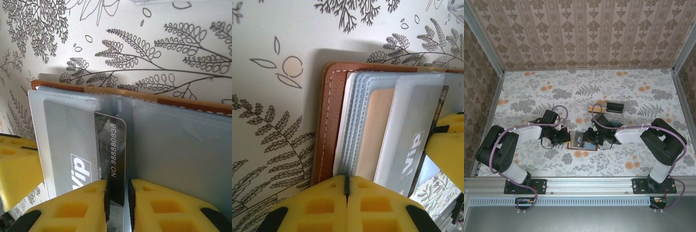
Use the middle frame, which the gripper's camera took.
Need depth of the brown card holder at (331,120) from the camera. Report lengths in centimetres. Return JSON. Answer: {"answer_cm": 7.5}
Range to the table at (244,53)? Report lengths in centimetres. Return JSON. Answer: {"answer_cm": 5.3}
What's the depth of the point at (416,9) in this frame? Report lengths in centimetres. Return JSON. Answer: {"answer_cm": 9.4}
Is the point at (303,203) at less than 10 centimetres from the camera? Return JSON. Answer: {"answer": true}
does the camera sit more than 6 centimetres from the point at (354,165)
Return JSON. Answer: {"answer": true}
